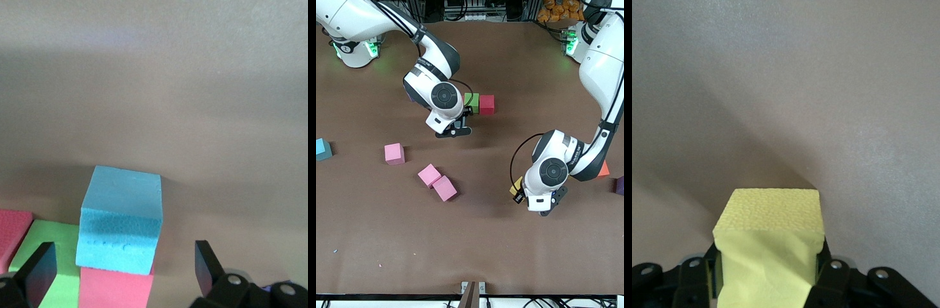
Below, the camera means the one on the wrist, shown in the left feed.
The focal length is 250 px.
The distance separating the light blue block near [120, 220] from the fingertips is 1.7 cm.
